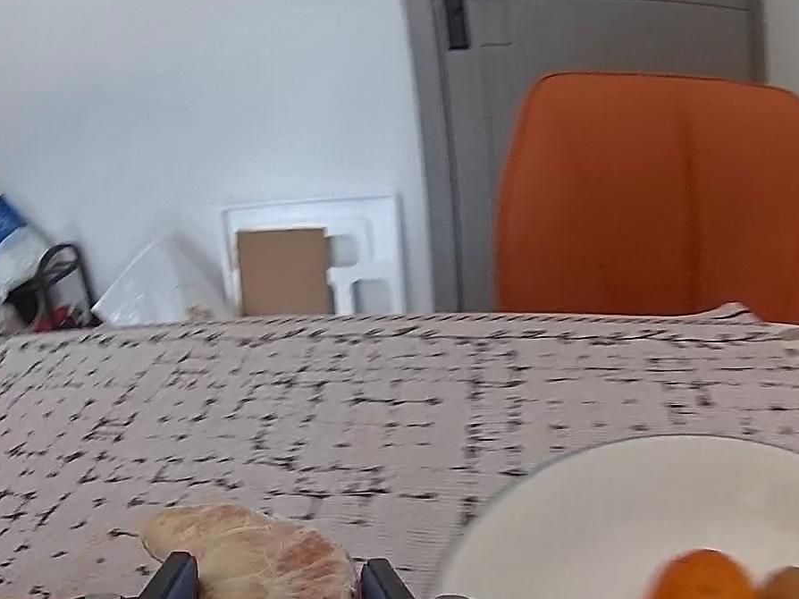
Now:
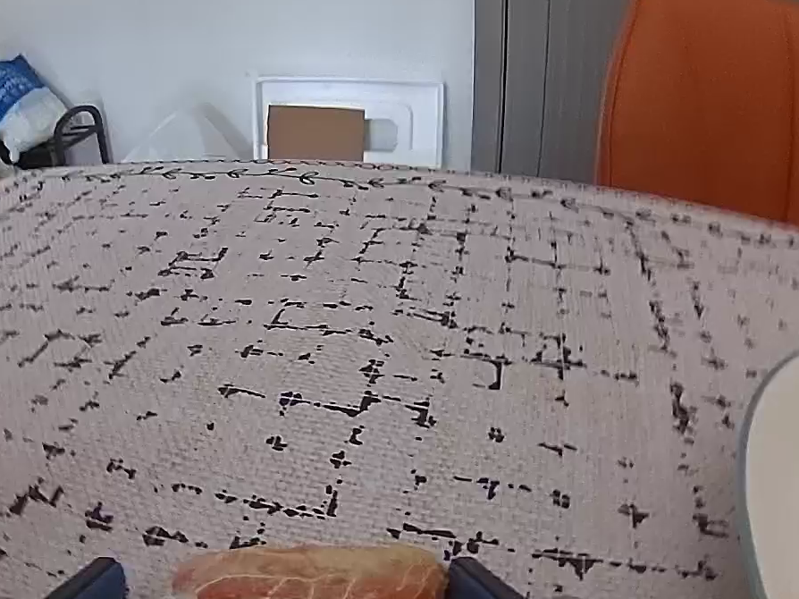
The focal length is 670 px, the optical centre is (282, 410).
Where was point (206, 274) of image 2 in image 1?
[118, 437]
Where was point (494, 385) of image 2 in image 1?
[311, 516]
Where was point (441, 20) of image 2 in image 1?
[388, 132]
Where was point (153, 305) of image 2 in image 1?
[75, 466]
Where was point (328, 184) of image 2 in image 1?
[227, 344]
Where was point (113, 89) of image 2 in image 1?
[91, 223]
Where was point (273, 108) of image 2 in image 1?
[240, 234]
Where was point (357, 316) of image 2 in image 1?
[219, 467]
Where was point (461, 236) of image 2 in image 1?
[321, 385]
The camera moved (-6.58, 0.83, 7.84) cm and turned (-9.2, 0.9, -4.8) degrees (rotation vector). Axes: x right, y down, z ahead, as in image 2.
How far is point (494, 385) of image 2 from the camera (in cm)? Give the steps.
Same point in image 1: (311, 516)
Lens distortion: small
Corrected for the turn = (311, 516) rotated by (9.2, -0.9, 4.8) degrees = (296, 409)
Shift in x = 296 - 494 = -198 px
Pixels from centre = 296 - 282 = 14 px
Depth = (focal length × move right - pixels from centre × move ahead) / shift = (670 × (-6.58) - 14 × 7.84) / (-198) = (-4408.6 - 109.76) / (-198) = -4518.36 / (-198) = 22.8 cm
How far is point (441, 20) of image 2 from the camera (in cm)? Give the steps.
Same point in image 1: (388, 132)
Lens distortion: too large to triangulate
Depth by eye ≈ 130.8 cm
